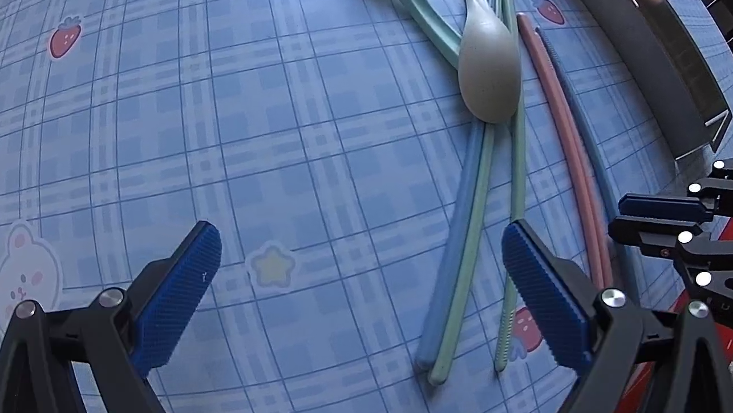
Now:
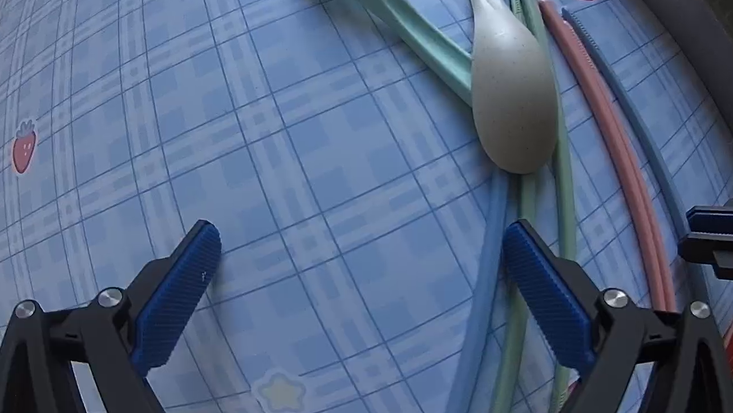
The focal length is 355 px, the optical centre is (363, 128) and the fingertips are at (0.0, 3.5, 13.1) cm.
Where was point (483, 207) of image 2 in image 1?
[458, 146]
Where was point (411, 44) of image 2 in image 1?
[418, 21]
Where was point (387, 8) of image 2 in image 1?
out of view
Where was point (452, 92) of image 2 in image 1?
[444, 59]
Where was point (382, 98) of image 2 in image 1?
[390, 52]
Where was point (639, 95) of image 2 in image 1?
[588, 99]
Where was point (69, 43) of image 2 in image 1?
out of view
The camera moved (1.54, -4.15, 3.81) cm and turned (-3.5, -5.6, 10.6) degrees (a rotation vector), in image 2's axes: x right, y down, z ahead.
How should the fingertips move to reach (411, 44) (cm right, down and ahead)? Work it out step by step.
In image 1: (418, 21)
Lens distortion: small
Without the rotation = (418, 21) rotated by (3.5, 5.6, -10.6) degrees = (432, -17)
Shift in y = -17 − 44 = -61 px
Pixels from centre = -17 − 128 = -145 px
Depth = (focal length × move down − pixels from centre × move ahead) / shift = (355 × (-4.15) − (-145) × 3.81) / (-61) = (-1473.25 − (-552.45)) / (-61) = -920.8 / (-61) = 15.1 cm
Right of the camera = (x − centre x) × depth / focal length = (411 − 363) × 15.1 / 355 = 2.0 cm
Down from the camera = (y − centre y) × depth / focal length = (44 − 128) × 15.1 / 355 = -3.6 cm
Offset = (right, down, depth) − fingertips = (2.0, -3.6, 15.1) − (0.0, 3.5, 13.1) = (2.0, -7.1, 2.0) cm
Would the fingertips close on that exact spot? no
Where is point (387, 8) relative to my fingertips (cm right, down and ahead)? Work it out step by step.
In image 1: out of view, so can't triangulate
Estimated depth ≈ 14.2 cm
Right of the camera ≈ 1.0 cm
Down from the camera ≈ -5.0 cm
Offset = (right, down, depth) − fingertips = (1.0, -5.0, 14.2) − (0.0, 3.5, 13.1) = (1.0, -8.5, 1.1) cm
Would the fingertips close on that exact spot? no
